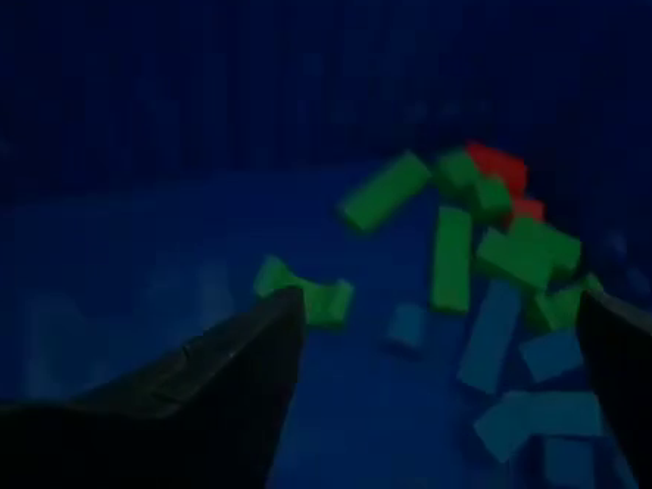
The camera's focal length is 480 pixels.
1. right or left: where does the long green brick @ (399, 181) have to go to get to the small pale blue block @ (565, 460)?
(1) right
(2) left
1
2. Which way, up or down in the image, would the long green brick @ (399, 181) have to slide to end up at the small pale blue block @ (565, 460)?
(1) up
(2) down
2
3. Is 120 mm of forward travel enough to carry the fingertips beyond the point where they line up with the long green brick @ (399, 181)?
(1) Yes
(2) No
2
